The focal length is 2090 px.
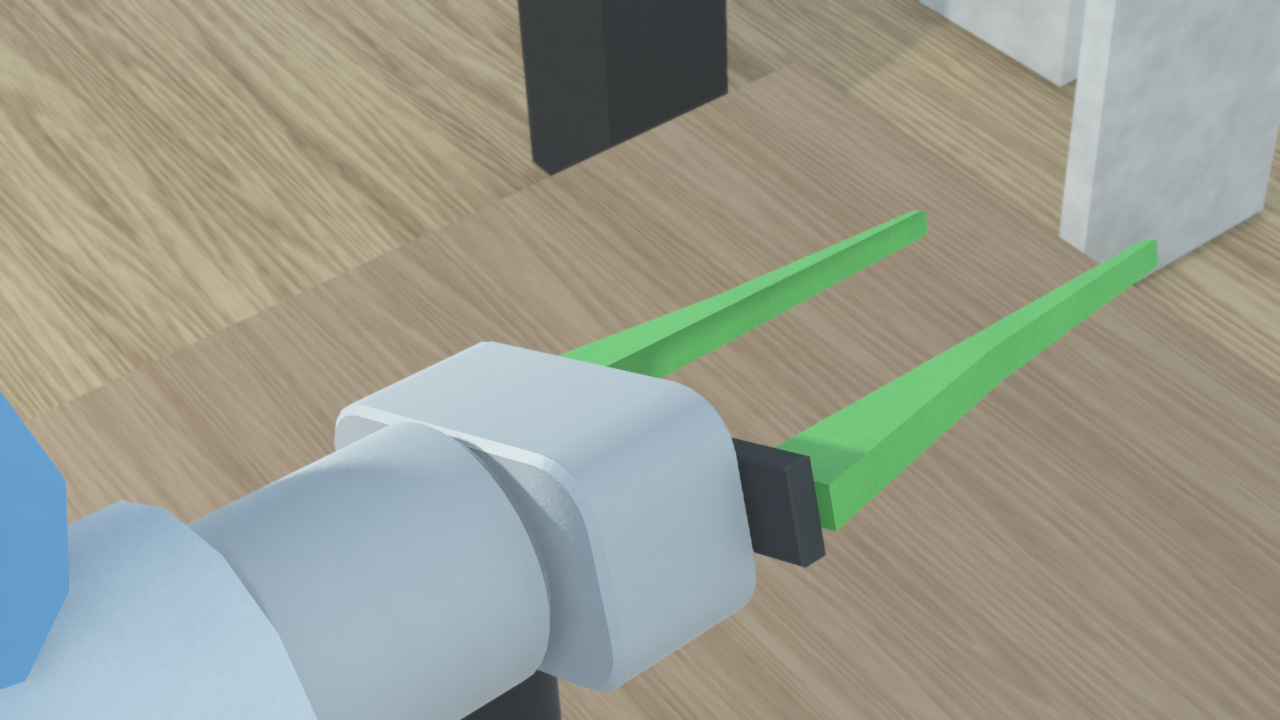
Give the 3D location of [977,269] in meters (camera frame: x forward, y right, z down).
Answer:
(0.842, 0.136, -0.036)

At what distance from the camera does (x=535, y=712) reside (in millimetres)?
545

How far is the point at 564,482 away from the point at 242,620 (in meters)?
0.06

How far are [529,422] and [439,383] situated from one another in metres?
0.03

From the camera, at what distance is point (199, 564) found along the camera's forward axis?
30.0 cm

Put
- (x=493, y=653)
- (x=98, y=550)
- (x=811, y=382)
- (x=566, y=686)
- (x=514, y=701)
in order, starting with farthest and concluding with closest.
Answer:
1. (x=811, y=382)
2. (x=566, y=686)
3. (x=514, y=701)
4. (x=493, y=653)
5. (x=98, y=550)

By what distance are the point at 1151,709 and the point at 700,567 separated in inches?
14.70

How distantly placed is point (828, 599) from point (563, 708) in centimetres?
10.0

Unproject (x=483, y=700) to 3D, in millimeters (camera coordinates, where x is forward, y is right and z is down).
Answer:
(339, -25, 55)

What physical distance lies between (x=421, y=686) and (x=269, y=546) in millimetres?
32

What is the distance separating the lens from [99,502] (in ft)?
2.51

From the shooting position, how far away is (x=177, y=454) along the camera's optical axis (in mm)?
782

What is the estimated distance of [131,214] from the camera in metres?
2.22

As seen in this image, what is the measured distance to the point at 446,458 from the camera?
0.34 meters

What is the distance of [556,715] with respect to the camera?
22.11 inches

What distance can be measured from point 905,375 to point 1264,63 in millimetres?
1728

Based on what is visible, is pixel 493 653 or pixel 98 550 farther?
pixel 493 653

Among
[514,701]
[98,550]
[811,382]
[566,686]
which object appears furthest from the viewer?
[811,382]

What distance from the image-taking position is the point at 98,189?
2260 millimetres

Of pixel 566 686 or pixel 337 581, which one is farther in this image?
pixel 566 686

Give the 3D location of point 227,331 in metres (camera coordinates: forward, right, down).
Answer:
(0.833, -0.164, -0.011)

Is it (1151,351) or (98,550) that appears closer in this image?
(98,550)

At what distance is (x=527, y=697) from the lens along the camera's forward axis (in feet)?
1.76
